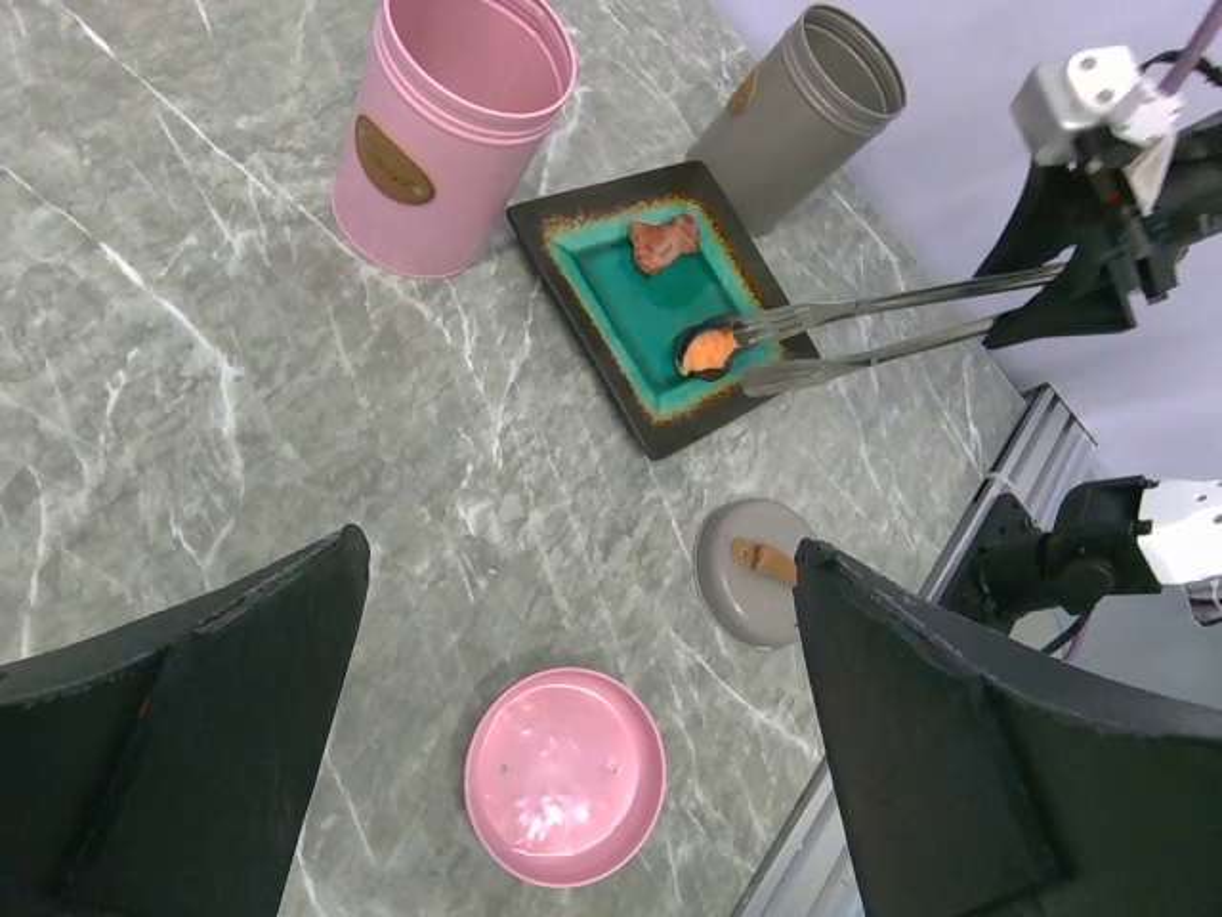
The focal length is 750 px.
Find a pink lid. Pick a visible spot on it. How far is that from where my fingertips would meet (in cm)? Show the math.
Where the fingertips would meet: pixel (578, 552), depth: about 14.9 cm
Pink lid: pixel (566, 759), depth: about 42.6 cm
Ahead = object depth - fingertip depth = 42.6 - 14.9 = 27.7 cm
Right of the fingertips: about -1.8 cm
Down from the fingertips: about 15.2 cm
Distance = sqrt(ahead^2 + right^2 + down^2) = sqrt(27.7^2 + (-1.8)^2 + 15.2^2) = 31.6 cm
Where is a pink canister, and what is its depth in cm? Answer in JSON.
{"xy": [468, 77], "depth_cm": 45.5}
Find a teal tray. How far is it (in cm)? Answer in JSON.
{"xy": [625, 314], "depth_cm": 55.9}
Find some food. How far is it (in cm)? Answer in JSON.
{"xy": [659, 247], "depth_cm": 58.7}
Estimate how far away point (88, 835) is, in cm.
7.2
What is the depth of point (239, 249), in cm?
44.7
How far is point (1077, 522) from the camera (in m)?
0.569
